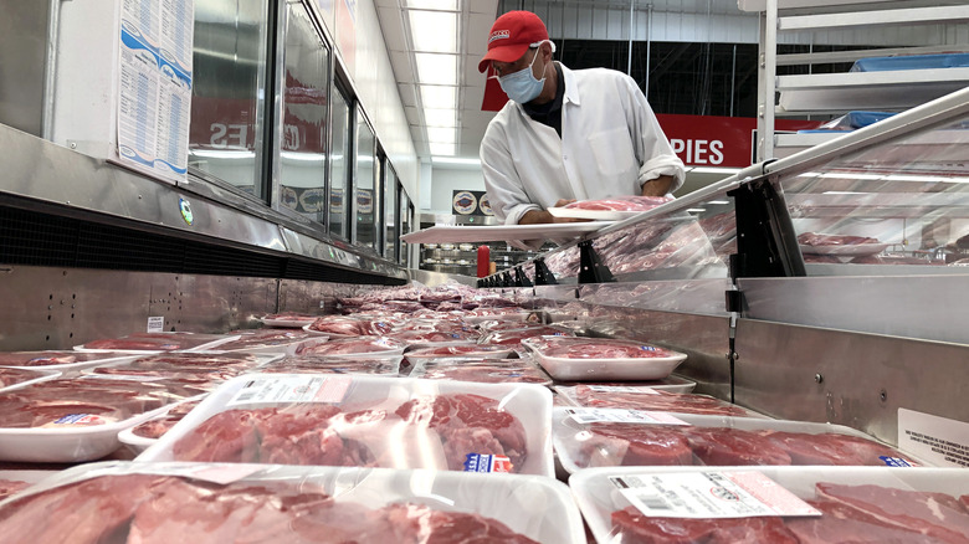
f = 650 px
How do the white label on package at pixel (708, 496) and the red raw meat at pixel (271, 437) compare, which is closer to the camera? Answer in a sentence.
For the white label on package at pixel (708, 496) versus the red raw meat at pixel (271, 437), closer to the camera is the white label on package.
How far away does the styrofoam meat tray at pixel (377, 400) sit from the point where this was shot? Round it. Answer in a sentence.
The z-distance from the camera to the styrofoam meat tray at pixel (377, 400) is 26 in.
Can you tell me whether the red baseball cap at pixel (512, 37) or the meat package at pixel (365, 422) is closer to the camera? Answer in a sentence.
Of the red baseball cap at pixel (512, 37) and the meat package at pixel (365, 422), nearest the camera position is the meat package.
